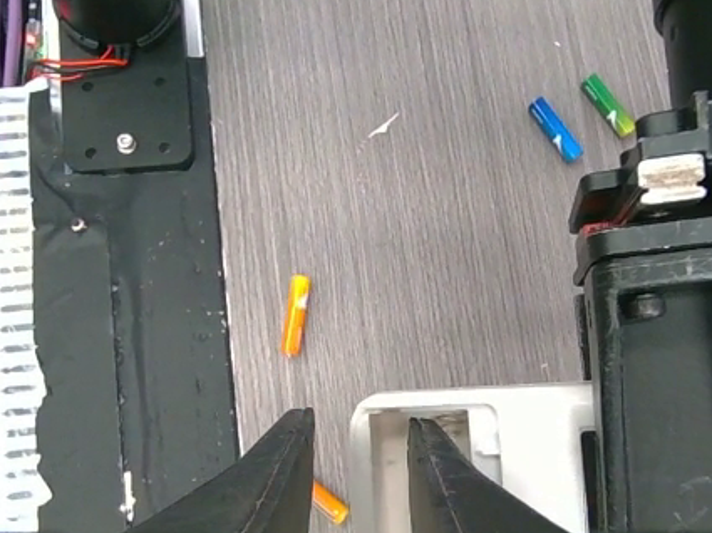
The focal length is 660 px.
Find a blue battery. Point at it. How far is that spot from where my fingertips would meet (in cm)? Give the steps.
Where the fingertips would meet: pixel (358, 425), depth ≈ 14.9 cm
Blue battery: pixel (545, 116), depth ≈ 38.8 cm
Forward = object depth - fingertip depth = 38.8 - 14.9 = 23.9 cm
Right of the fingertips ≈ 10.6 cm
Down from the fingertips ≈ -15.4 cm
Distance = √(forward² + right² + down²) = √(23.9² + 10.6² + (-15.4)²) = 30.3 cm
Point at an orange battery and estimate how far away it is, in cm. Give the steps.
Pixel: (299, 284)
Edge pixels: (289, 356), (302, 275)
Size in pixels = √((302 - 289)² + (356 - 275)²) = 82 px
Real size ≈ 4.5 cm
Depth = focal length · real size / size in pixels = 660 · 4.5 / 82 = 36.2 cm
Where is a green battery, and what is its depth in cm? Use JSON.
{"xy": [600, 96], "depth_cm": 39.3}
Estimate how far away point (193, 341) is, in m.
0.36
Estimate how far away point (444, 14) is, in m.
0.40
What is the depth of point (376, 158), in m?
0.38
